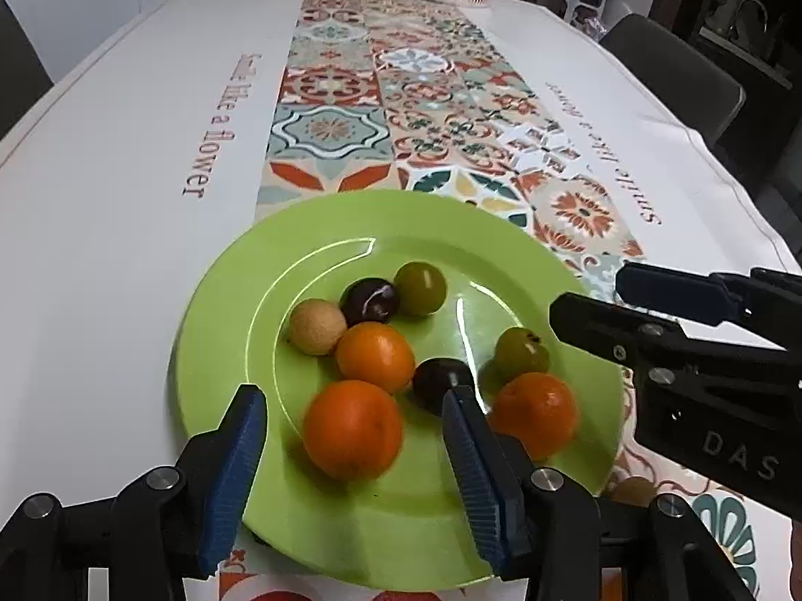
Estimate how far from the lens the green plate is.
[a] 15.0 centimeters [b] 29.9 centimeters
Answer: [a] 15.0 centimeters
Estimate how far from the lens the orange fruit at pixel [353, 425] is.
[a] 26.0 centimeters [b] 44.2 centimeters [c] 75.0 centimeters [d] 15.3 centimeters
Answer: [d] 15.3 centimeters
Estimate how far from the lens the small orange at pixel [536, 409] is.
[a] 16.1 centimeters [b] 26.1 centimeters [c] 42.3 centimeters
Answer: [a] 16.1 centimeters
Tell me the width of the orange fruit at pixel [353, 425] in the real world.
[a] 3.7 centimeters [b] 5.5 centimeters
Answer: [a] 3.7 centimeters
